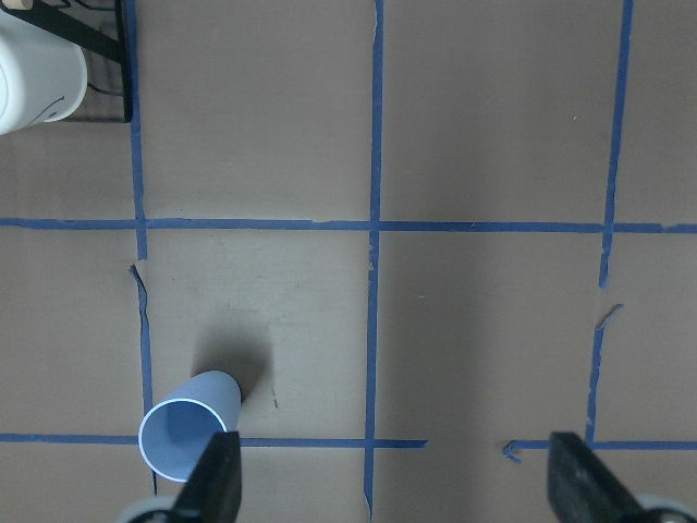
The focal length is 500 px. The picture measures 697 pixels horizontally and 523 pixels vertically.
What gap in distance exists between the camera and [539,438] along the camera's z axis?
1.818 feet

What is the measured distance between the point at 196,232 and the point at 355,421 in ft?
0.87

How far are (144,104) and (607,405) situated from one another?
57.9 centimetres

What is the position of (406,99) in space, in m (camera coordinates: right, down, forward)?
(0.055, -0.163, 0.503)

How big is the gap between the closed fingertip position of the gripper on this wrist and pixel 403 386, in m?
0.40

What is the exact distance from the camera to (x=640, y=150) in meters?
0.51

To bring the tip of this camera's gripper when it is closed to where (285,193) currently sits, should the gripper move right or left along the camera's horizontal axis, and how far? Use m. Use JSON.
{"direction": "left", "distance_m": 0.079}

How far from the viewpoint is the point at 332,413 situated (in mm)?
551

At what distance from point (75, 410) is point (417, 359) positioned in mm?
377

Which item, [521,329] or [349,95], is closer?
[349,95]

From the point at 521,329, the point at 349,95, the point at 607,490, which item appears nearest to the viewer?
the point at 607,490

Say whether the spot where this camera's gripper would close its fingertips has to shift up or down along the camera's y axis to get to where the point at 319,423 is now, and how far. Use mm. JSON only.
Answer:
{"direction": "down", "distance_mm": 117}

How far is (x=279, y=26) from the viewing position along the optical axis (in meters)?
0.49

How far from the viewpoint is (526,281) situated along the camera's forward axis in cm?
53.0

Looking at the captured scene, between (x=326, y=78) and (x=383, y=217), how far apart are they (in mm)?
149

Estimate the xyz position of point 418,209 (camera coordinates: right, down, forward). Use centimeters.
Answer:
(6.9, -5.5, 51.9)

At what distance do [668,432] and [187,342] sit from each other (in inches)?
20.96

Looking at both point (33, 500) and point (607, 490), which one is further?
point (33, 500)

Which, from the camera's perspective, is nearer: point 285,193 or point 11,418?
point 285,193

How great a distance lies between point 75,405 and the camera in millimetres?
550

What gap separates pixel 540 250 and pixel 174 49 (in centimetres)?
42.0

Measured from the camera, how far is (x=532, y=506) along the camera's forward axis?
56.5cm

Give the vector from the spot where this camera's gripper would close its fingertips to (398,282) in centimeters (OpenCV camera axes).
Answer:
(3.7, -3.7, 37.0)

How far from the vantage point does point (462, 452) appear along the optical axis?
55.7 cm

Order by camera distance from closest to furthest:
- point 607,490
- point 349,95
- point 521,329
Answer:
point 607,490 < point 349,95 < point 521,329

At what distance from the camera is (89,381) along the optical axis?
546 millimetres

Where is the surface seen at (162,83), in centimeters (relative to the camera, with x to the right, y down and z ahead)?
(-18.7, -17.9, 50.1)
